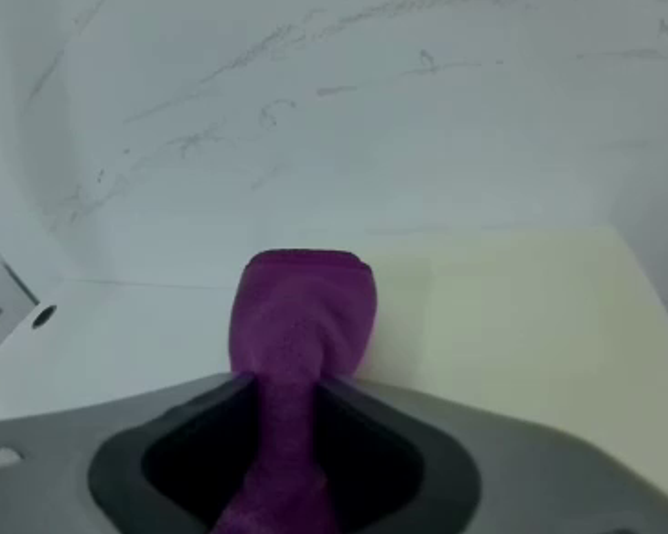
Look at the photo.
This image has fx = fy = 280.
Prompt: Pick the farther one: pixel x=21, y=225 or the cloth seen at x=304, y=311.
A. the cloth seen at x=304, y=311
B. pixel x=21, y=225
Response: B

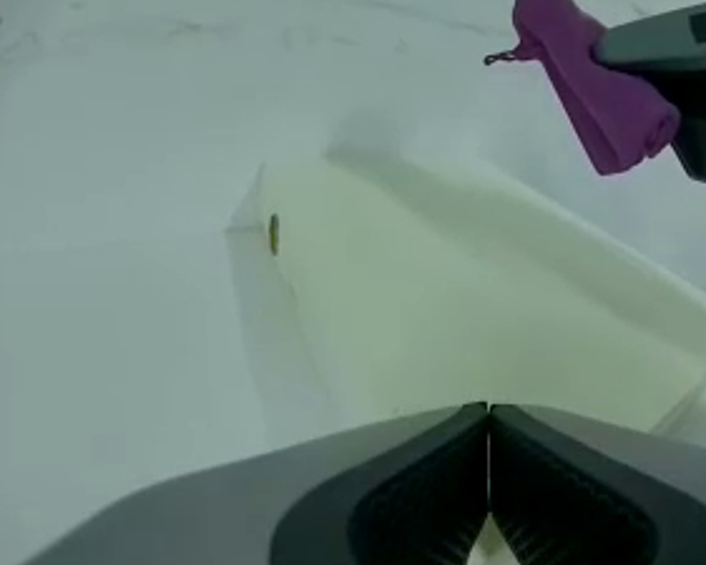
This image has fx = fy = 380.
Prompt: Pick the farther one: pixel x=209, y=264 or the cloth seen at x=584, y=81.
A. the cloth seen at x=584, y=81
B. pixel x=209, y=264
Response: B

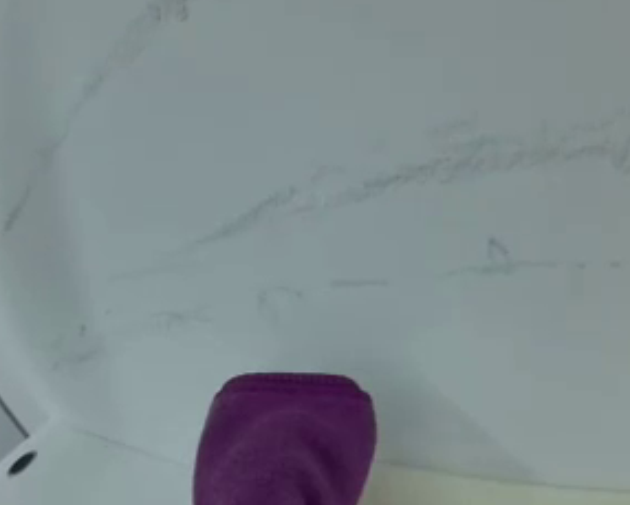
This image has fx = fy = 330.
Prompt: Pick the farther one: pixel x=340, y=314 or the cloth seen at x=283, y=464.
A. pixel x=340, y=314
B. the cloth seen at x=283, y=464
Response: A

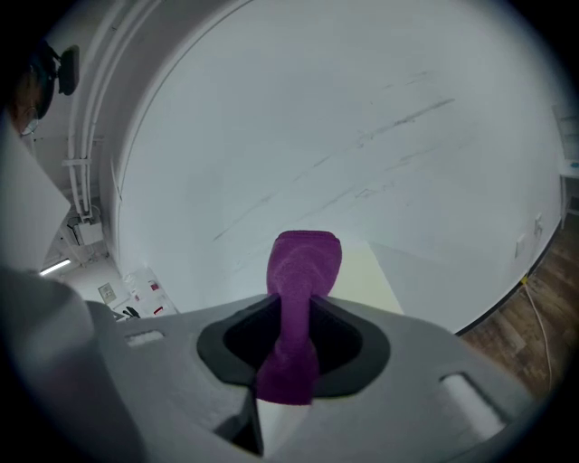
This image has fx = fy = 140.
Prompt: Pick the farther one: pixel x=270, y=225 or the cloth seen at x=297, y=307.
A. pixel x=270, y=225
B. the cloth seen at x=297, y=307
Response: A

